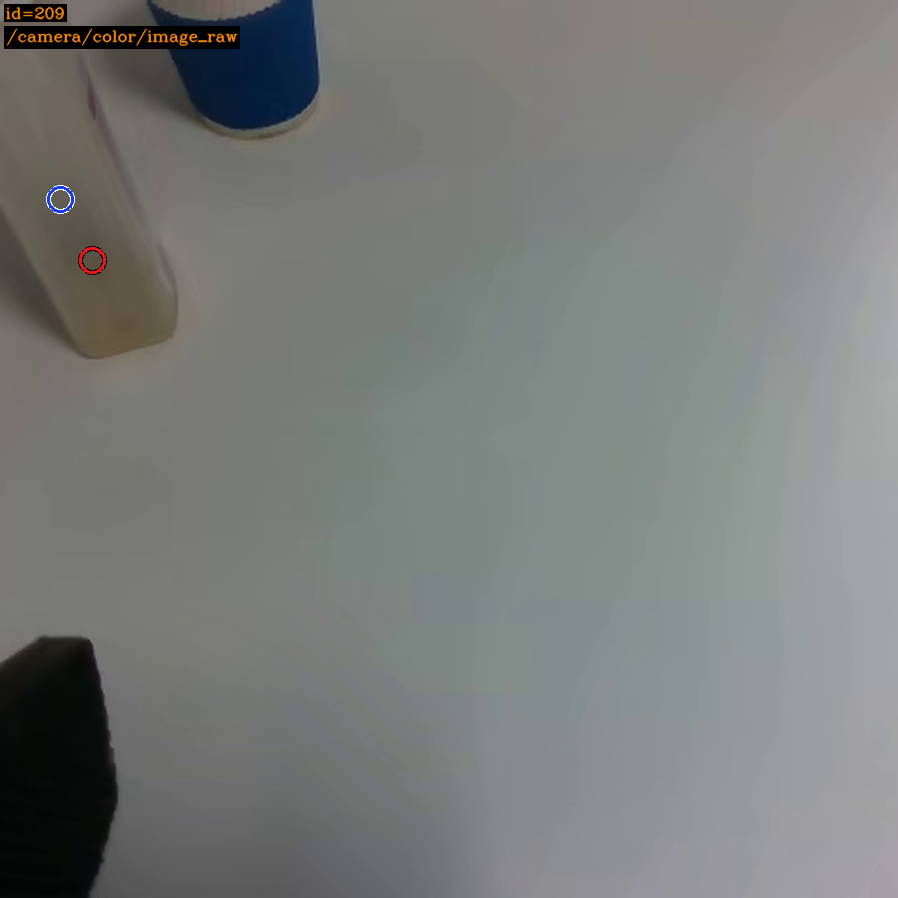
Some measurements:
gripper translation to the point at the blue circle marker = Left 15.0 centimeters; up 1.2 centimeters; forward 26.3 centimeters.
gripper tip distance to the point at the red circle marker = 31.9 centimeters.
